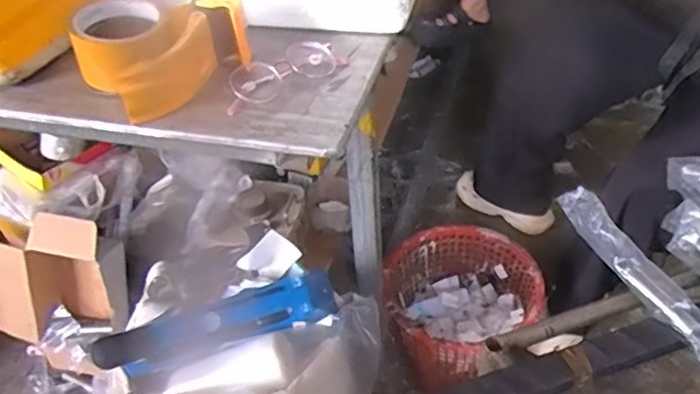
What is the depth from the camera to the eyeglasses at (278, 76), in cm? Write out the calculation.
Edge pixels: (229, 106), (347, 58)
True span parallel to the image plane ~ 12.4 cm
Apparent span = sqrt((347 - 229)**2 + (106 - 58)**2) = 127 px
Focal length ~ 640 px
Distance = focal length * true span / apparent span = 640 * 12.4 / 127 = 62.5 cm
